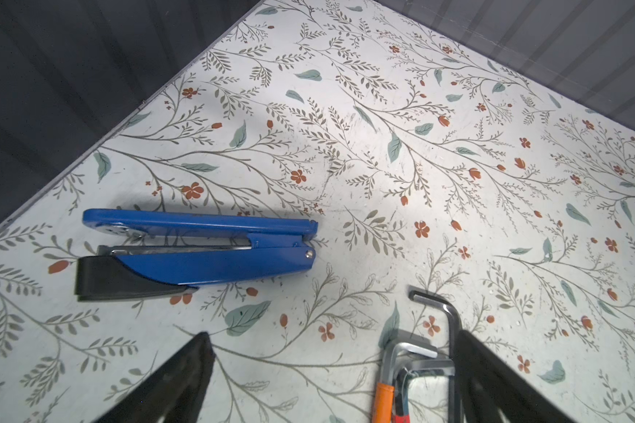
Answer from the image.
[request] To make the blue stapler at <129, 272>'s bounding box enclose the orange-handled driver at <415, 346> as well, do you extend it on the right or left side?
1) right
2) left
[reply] 1)
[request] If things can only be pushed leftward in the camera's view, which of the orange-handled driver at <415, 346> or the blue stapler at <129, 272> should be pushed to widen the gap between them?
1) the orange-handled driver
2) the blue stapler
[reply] 2)
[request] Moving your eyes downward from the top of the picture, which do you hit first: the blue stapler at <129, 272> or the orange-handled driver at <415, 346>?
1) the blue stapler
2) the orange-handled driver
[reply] 1)
